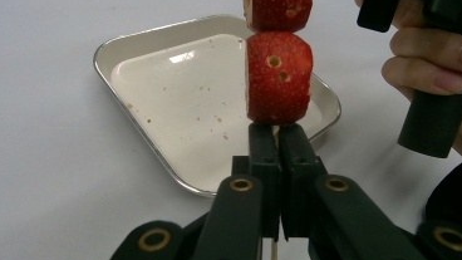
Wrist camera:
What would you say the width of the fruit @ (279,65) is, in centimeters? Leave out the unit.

2.1

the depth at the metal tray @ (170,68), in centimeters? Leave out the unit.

22.3

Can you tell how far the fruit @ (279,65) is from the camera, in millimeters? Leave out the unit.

87

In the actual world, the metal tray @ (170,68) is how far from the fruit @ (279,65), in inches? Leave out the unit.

6.2

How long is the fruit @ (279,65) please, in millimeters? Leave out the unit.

31

